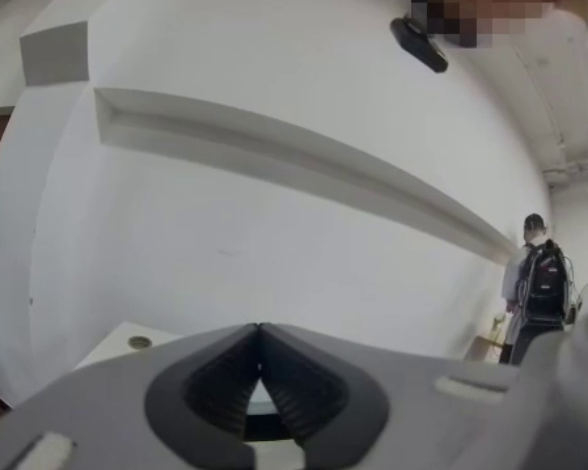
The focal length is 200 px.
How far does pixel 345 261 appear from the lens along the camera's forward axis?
848mm

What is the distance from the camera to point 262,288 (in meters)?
0.73

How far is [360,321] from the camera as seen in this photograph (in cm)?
88.5

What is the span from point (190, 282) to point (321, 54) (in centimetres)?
103.3

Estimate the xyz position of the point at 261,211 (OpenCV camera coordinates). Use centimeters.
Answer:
(-12.2, -9.0, 73.4)

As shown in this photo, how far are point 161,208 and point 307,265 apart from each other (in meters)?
0.60

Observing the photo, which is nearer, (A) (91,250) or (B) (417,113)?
(A) (91,250)

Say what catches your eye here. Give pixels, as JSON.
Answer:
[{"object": "backpack", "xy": [540, 283]}]

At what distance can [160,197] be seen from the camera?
0.61 m

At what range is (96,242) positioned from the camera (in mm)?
528

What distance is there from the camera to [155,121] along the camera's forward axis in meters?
0.60

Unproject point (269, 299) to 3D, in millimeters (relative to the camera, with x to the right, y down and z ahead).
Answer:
(-92, 250, 744)

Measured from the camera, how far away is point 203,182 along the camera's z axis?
2.185 feet

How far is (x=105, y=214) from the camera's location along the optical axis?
1.778ft

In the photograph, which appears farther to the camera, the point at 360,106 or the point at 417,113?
the point at 417,113

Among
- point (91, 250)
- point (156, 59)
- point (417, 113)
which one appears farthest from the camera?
point (417, 113)

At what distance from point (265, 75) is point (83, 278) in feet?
3.41

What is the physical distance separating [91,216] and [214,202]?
51.0 cm
